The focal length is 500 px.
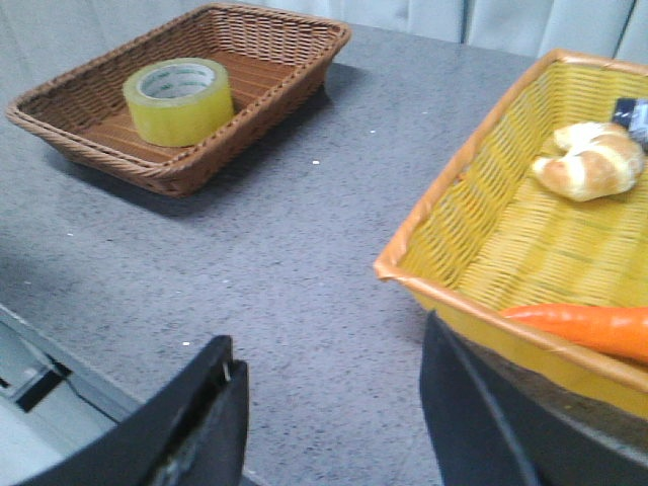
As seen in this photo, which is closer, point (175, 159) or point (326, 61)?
point (175, 159)

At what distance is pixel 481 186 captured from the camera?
42.7cm

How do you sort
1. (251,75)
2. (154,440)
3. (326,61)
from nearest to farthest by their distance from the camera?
(154,440) < (326,61) < (251,75)

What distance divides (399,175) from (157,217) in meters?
0.243

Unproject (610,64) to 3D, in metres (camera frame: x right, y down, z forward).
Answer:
(0.292, -0.168, 0.507)

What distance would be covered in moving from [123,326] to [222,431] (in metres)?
0.324

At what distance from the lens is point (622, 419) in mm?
317

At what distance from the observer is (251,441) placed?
1.040 feet

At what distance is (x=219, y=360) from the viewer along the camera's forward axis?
0.097m

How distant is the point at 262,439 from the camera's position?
1.042ft

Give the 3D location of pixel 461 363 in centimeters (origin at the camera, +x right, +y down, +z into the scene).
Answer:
(2.6, 2.4, 9.2)

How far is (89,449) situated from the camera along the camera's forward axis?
7.1 centimetres

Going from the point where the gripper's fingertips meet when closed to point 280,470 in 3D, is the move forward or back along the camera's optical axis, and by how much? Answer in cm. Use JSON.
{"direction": "forward", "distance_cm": 18.7}

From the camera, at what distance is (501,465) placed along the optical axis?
69 millimetres

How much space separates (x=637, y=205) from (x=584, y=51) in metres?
0.293

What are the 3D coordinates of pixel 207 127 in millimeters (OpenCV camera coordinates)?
(-121, -111, 532)

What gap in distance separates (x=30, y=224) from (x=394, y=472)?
15.67 inches

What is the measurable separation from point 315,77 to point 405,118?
11.7cm

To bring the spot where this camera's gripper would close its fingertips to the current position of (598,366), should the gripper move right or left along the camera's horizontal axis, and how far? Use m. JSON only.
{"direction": "right", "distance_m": 0.140}

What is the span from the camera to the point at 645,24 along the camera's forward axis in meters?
0.589

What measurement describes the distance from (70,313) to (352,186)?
0.901 feet

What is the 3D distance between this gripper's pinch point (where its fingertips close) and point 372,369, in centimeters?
24.5

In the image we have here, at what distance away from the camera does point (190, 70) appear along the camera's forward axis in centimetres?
57.1

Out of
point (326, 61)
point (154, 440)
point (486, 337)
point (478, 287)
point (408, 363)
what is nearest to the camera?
point (154, 440)

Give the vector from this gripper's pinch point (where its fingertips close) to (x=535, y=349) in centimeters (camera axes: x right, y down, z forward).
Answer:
(11.7, 3.4, 16.4)

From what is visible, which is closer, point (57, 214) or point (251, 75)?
point (57, 214)

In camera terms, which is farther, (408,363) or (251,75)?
(251,75)
